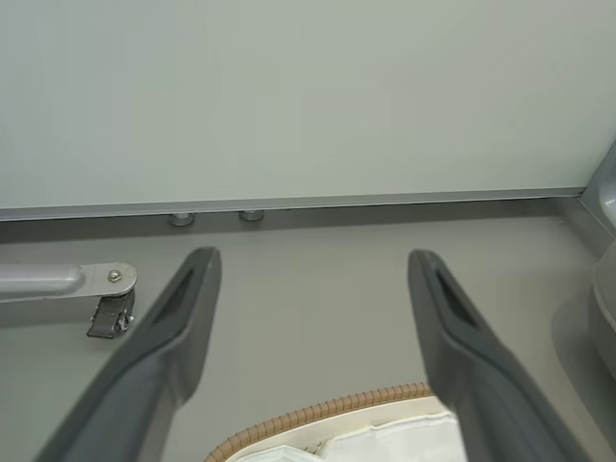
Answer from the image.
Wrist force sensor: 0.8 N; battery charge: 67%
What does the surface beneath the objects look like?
A smooth, plain grey floor
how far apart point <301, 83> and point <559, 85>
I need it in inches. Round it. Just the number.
14
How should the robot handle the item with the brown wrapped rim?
Grip the rim gently and keep it level
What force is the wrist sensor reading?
0.8 N
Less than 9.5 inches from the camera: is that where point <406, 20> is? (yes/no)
no
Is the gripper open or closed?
The gripper is open, with a gap between its two fingers.
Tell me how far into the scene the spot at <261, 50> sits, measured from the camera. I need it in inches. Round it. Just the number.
20
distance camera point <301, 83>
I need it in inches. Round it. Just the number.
21
